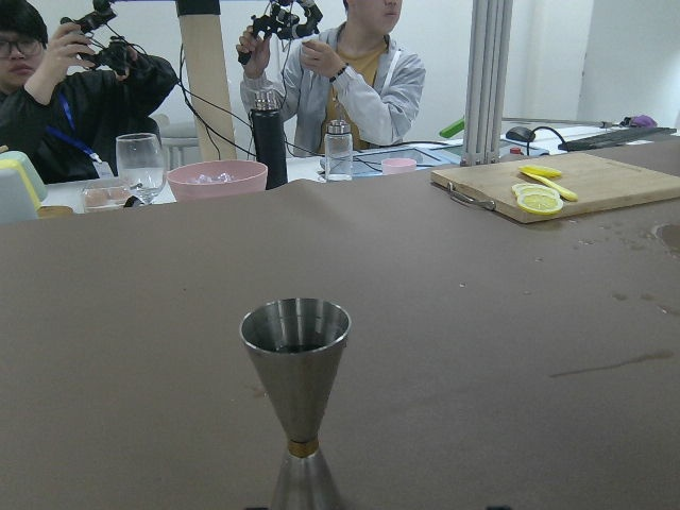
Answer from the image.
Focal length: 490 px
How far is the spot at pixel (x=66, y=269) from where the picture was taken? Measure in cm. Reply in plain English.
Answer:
Depth: 55.4 cm.
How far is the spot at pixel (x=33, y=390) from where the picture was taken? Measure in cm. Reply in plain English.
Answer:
Depth: 35.8 cm.
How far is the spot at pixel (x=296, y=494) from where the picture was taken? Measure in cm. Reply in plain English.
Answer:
Depth: 23.5 cm.
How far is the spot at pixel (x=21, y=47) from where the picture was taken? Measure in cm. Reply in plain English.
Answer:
Depth: 123.9 cm.
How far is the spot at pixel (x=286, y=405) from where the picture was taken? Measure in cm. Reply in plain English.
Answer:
Depth: 21.1 cm.
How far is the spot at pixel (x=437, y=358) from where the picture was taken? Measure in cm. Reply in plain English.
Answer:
Depth: 38.1 cm.
